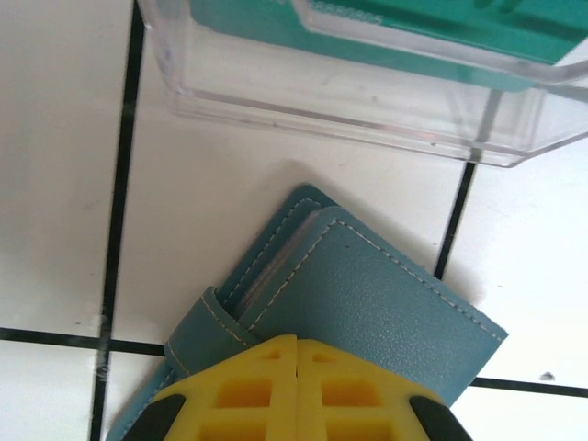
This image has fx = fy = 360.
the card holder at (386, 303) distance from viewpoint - 9.6 cm
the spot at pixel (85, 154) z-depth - 9.5 cm
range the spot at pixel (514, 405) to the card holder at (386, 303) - 8.2 cm
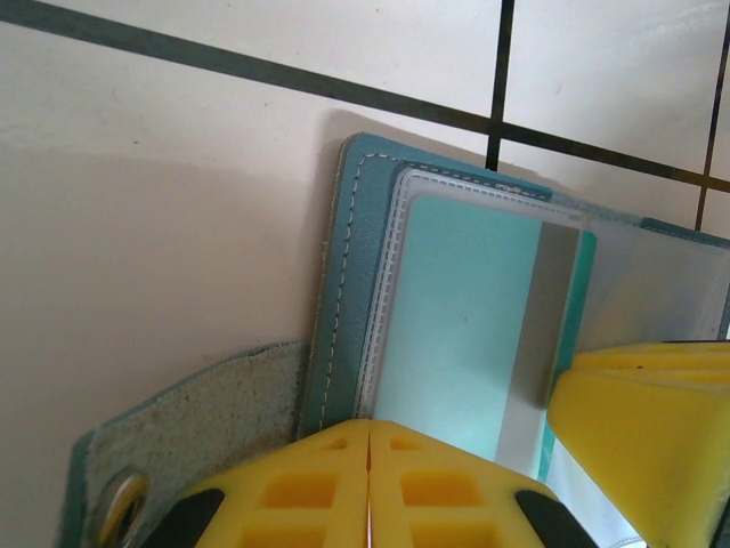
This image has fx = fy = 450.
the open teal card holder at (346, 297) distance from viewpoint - 8.7 cm
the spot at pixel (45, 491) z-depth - 7.2 cm
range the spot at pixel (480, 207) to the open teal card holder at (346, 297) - 3.8 cm
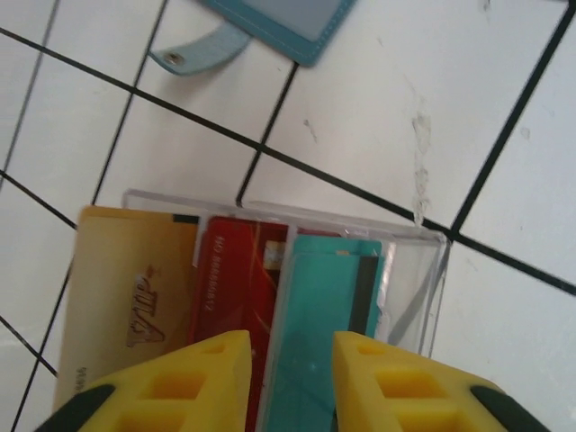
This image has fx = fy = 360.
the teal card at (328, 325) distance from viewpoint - 12.2 cm
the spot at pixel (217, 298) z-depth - 12.4 cm
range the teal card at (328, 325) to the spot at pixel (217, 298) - 4.0 cm
